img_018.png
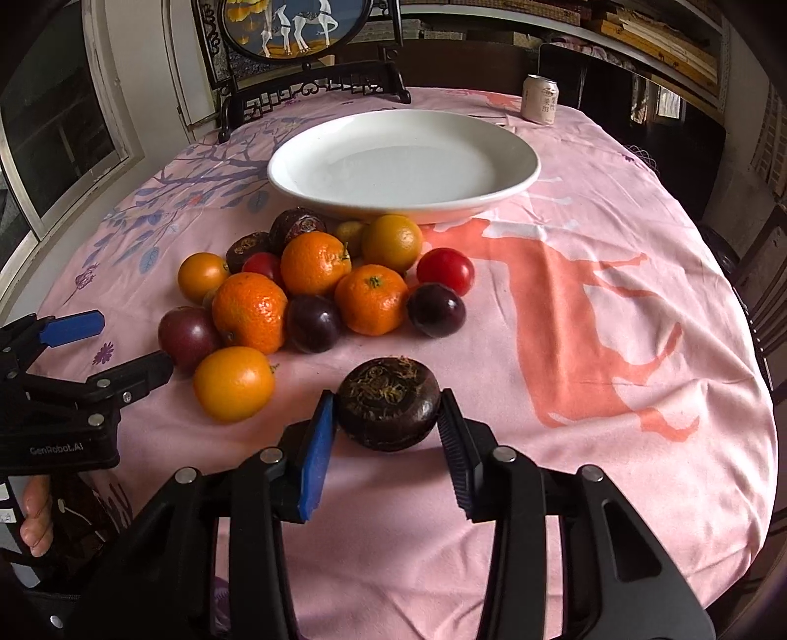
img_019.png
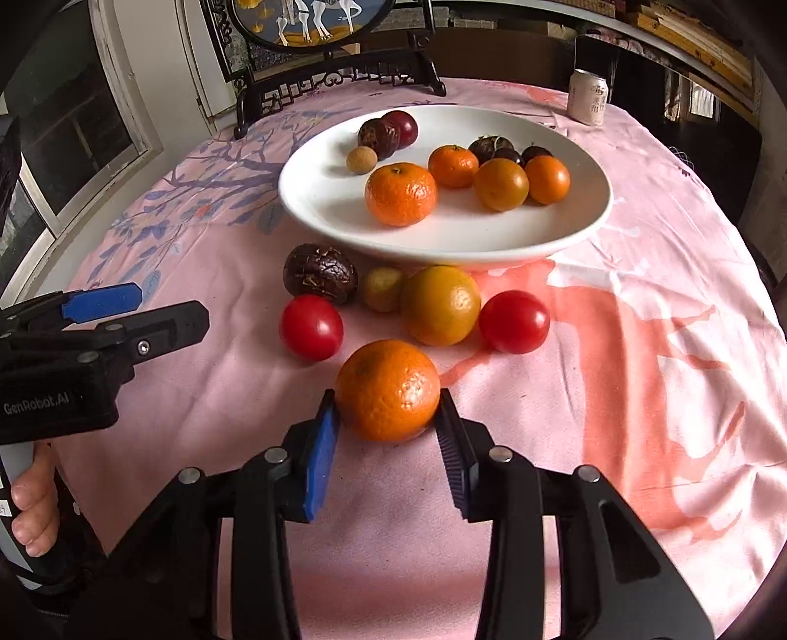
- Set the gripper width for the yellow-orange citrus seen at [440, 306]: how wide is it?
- 36 mm.
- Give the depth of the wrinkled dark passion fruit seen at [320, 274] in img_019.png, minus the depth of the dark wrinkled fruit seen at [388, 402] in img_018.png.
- 36 mm.
